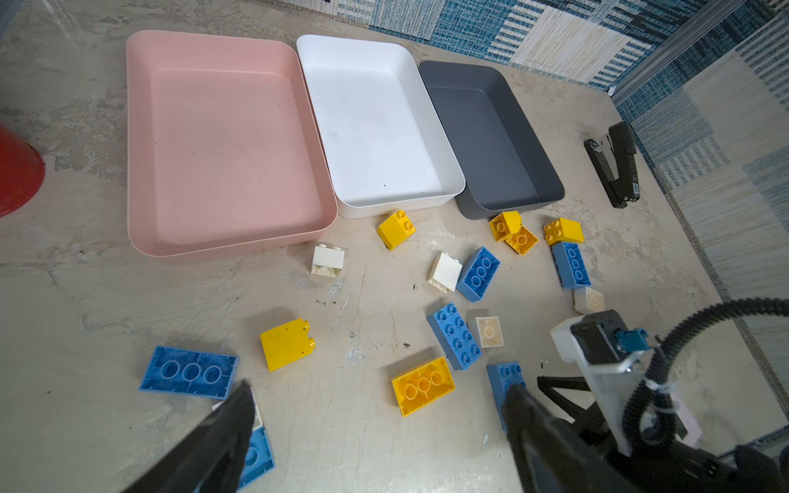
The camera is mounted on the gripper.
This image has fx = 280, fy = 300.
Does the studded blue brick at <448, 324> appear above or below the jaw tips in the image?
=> The studded blue brick at <448, 324> appears above the jaw tips in the image.
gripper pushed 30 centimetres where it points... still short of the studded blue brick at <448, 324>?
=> nope
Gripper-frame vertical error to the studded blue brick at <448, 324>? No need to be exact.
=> You'd move 14 centimetres down.
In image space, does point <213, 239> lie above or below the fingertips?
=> In the frame, point <213, 239> is above the fingertips.
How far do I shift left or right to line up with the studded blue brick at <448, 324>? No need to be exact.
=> Something like 8 centimetres right.
